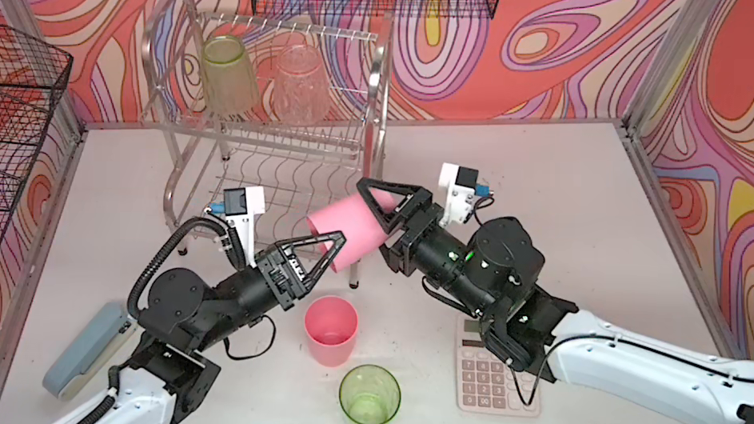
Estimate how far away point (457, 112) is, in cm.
127.0
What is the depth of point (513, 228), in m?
0.603
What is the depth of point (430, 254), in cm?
67.2
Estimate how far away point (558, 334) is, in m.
0.587
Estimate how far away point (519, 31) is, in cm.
112.8
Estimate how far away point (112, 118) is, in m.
1.262
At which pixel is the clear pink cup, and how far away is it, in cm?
(299, 77), 81.2 cm
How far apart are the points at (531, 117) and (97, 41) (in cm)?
90.9
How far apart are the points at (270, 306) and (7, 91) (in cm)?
68.8
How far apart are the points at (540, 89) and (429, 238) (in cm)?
69.6
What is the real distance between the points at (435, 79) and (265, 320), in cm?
71.3
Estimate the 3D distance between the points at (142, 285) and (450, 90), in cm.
85.7
